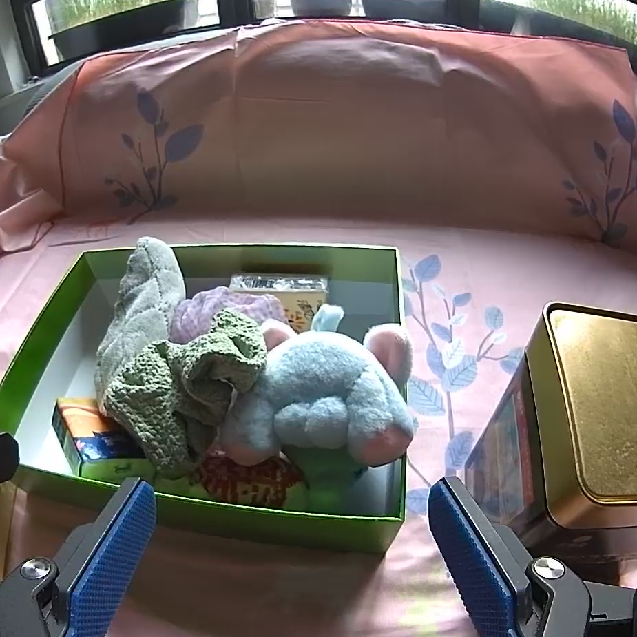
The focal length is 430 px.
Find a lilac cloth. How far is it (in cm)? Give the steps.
Location: (195, 312)
Opposite edges: (171, 321), (277, 298)
Apparent span = √((277 − 171)² + (321 − 298)²) = 108 px
Physical span ≈ 7.3 cm
Distance from the camera = focal length × physical span ÷ apparent span = 430 × 7.3 ÷ 108 = 29.1 cm
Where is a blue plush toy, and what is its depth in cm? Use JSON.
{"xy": [325, 390], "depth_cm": 20.1}
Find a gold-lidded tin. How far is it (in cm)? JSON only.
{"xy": [620, 443], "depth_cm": 11.8}
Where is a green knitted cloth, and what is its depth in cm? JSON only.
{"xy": [172, 396], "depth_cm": 21.4}
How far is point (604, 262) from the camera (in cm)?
39.4
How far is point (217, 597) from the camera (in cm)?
22.8
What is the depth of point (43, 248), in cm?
47.4
